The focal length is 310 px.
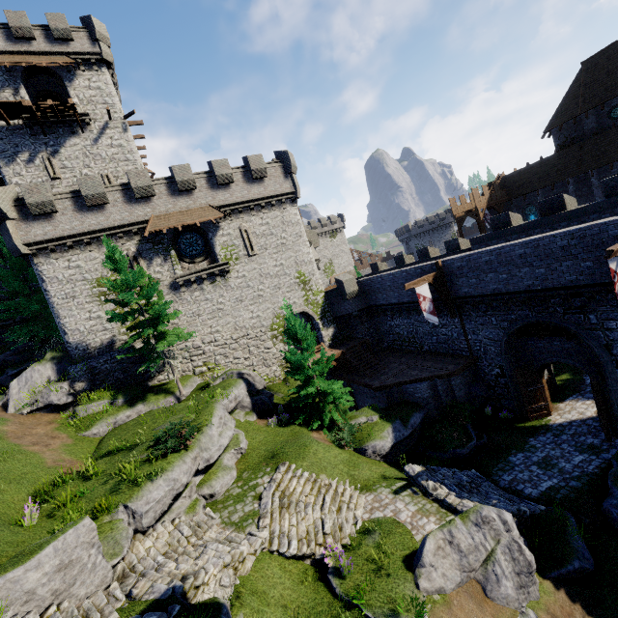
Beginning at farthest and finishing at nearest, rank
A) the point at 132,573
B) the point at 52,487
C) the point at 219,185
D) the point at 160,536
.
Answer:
the point at 219,185, the point at 52,487, the point at 160,536, the point at 132,573

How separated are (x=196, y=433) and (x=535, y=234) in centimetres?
2174

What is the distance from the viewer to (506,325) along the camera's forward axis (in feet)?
61.0

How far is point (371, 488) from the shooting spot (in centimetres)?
1405

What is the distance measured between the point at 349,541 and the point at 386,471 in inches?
186

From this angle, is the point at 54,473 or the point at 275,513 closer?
the point at 275,513

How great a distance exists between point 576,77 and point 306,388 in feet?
148

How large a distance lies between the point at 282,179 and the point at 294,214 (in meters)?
3.15

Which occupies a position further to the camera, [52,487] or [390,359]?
[390,359]

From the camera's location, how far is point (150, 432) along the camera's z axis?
51.3 feet

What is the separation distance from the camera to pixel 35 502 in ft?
37.8

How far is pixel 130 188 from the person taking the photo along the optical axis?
22.0 metres

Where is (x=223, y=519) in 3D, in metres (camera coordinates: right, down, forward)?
(-3.36, 8.26, 12.15)

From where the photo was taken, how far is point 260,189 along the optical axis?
26.1 meters

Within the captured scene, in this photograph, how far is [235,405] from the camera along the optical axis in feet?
59.3

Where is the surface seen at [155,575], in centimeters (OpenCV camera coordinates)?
(-424, 738, 857)

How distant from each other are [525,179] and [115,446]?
47.5 meters

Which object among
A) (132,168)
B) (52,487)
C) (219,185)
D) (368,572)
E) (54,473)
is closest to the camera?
(368,572)

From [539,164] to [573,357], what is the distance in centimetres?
3017

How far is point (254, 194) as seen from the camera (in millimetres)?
25844

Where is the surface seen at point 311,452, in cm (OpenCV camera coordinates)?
(12, 712, 1535)

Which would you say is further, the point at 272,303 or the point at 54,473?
the point at 272,303

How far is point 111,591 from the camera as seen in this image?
26.9ft
